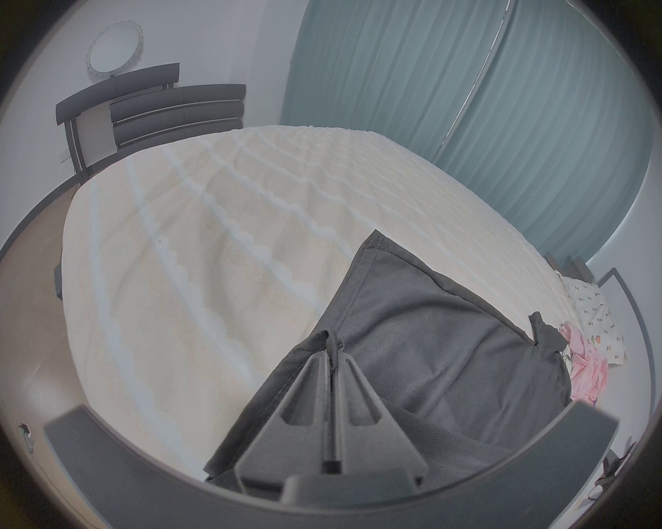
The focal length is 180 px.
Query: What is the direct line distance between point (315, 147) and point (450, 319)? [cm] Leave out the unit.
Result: 48.5
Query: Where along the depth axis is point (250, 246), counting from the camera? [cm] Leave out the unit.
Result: 17.1
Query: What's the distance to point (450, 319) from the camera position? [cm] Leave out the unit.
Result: 17.6
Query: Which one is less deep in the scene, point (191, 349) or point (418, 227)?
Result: point (191, 349)
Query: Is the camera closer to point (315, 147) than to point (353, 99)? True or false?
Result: true
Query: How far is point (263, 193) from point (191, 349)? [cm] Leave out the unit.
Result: 21.3
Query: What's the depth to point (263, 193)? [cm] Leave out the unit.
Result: 23.7
